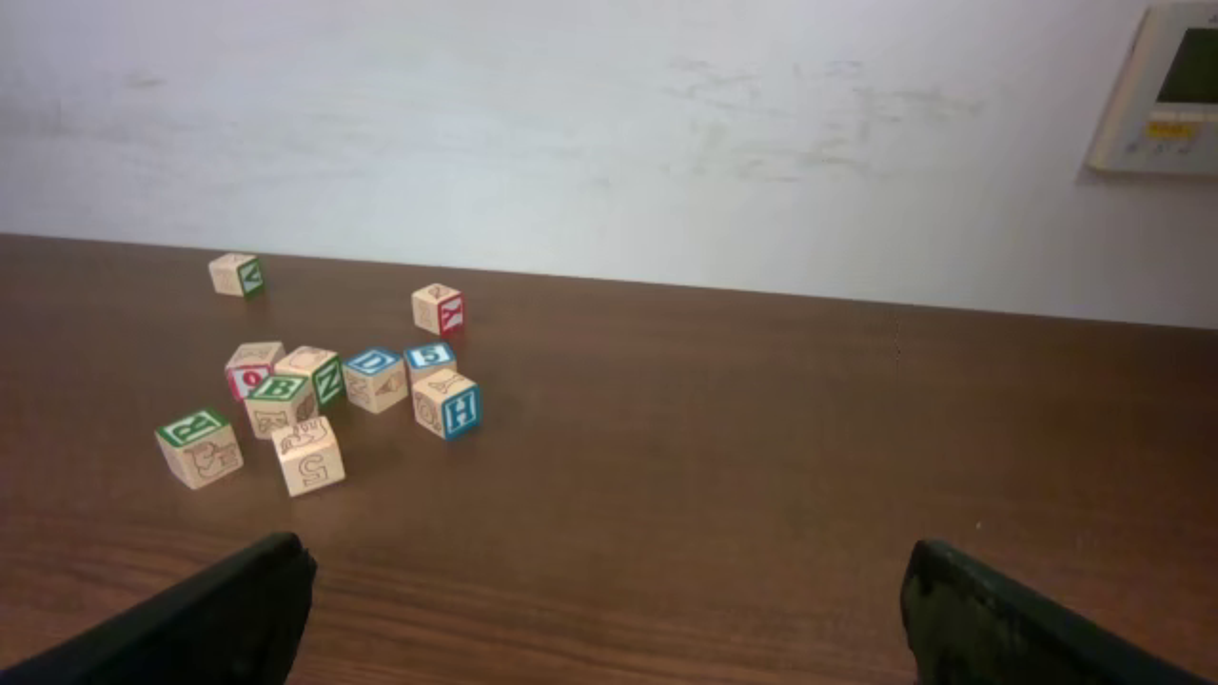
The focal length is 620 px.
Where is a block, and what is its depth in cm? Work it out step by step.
Location: (196, 440)
Edges: (185, 417), (216, 479)
Apparent size = √((216 − 185)² + (479 − 417)²) = 69 px
True size ≈ 4.0 cm
Depth = focal length × true size ÷ apparent size = 620 × 4.0 ÷ 69 = 35.9 cm
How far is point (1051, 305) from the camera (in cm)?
58.7
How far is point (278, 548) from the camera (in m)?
0.09
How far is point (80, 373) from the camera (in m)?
0.45
